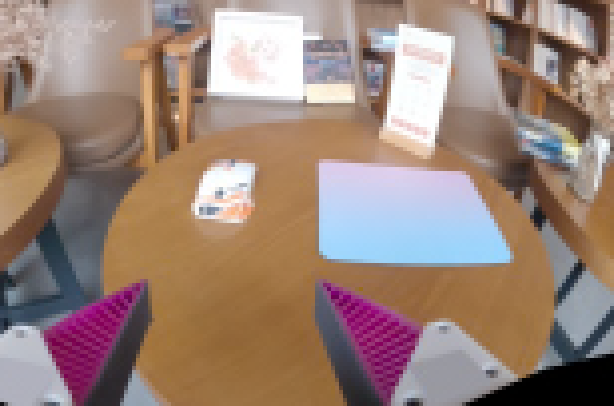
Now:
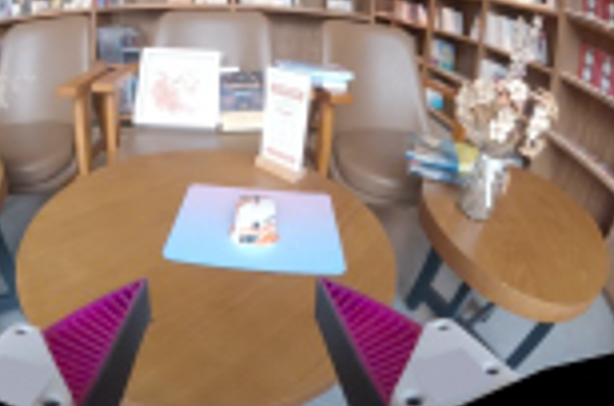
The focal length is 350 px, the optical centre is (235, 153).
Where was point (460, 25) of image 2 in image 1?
[512, 8]
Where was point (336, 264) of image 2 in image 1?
[502, 251]
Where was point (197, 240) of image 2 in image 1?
[347, 231]
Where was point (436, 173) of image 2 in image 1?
[545, 153]
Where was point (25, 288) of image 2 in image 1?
hidden
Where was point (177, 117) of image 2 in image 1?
[256, 87]
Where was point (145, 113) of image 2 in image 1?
[220, 82]
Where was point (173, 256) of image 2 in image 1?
[331, 253]
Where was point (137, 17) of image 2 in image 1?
out of view
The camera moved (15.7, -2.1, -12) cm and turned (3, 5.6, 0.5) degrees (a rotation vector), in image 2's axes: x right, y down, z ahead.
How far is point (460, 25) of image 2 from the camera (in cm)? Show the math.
Same point in image 1: (512, 8)
Lens distortion: too large to triangulate
Depth ≈ 241.8 cm
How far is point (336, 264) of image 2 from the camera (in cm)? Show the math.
Same point in image 1: (502, 251)
Lens distortion: too large to triangulate
Depth ≈ 47.3 cm
